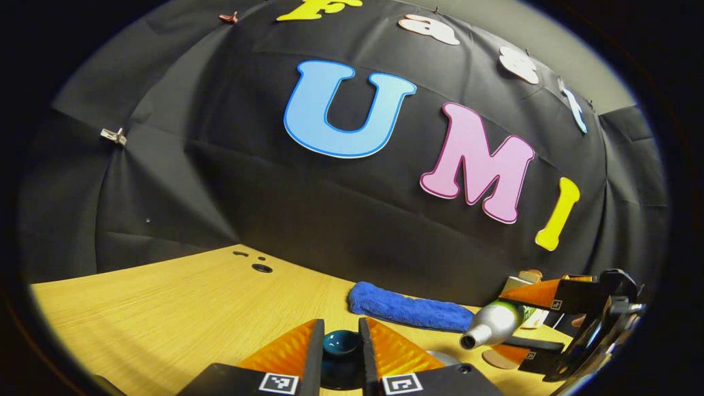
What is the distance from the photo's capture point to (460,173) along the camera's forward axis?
0.551m

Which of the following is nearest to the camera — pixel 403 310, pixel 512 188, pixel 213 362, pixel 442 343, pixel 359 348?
pixel 359 348

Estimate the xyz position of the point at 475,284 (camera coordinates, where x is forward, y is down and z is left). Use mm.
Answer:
(573, 300, -406)

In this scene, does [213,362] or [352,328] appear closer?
[213,362]

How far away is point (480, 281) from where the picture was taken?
0.571m

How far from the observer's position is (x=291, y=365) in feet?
0.225

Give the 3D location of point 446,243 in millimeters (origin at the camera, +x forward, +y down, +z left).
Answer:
(566, 139, -271)

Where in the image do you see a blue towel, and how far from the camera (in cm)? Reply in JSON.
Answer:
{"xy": [407, 308], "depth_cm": 41.3}

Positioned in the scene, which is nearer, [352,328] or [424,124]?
[352,328]

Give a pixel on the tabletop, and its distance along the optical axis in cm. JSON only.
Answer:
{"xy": [179, 311], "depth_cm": 17.8}

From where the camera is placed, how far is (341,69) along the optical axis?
0.544 metres

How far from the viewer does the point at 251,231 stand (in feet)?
1.959

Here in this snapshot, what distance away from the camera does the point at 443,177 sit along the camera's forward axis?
0.550m

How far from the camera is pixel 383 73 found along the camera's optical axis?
1.818ft

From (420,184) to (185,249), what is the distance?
2.383ft

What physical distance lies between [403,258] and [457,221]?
19.5 centimetres

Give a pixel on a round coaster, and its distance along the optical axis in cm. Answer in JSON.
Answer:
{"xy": [496, 360], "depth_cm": 21.6}

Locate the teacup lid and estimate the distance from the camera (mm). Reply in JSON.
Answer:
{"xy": [341, 344], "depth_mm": 103}

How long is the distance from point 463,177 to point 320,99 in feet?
1.503

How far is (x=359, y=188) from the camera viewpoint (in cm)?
56.2

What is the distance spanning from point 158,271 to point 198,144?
17.45 inches
